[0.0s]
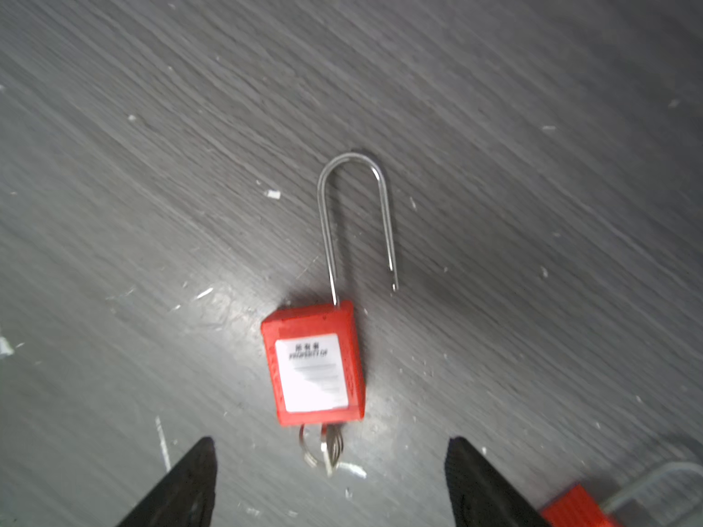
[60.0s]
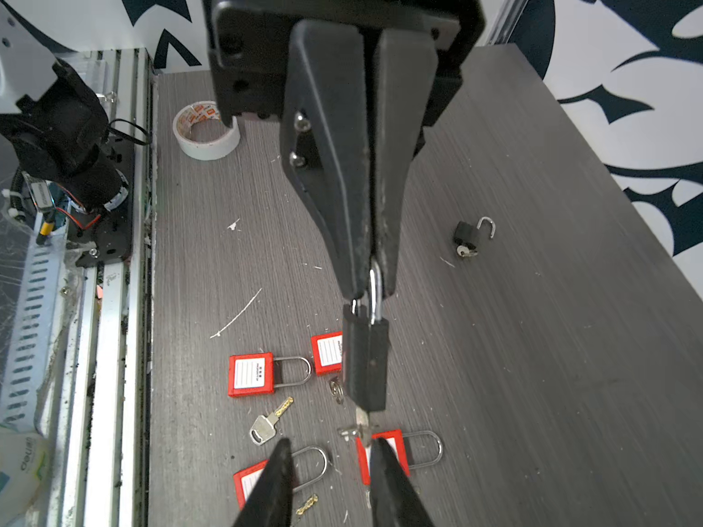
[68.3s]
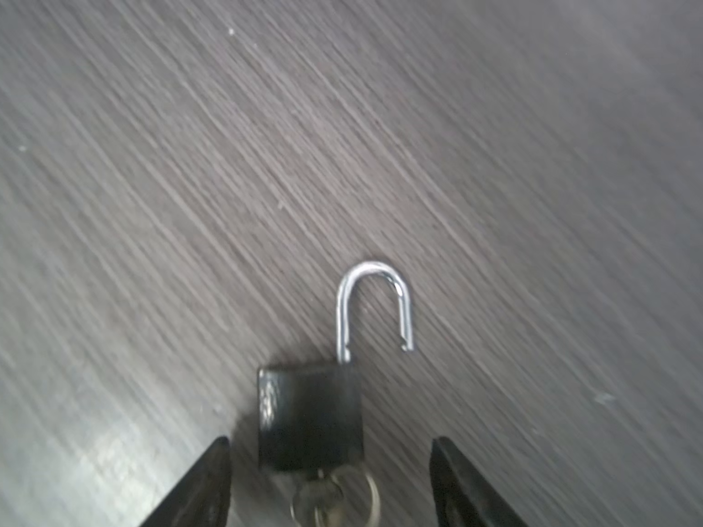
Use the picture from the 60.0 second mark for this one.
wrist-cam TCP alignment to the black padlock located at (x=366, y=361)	1 centimetre right, 2 centimetres up
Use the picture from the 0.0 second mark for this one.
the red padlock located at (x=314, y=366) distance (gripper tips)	4 centimetres
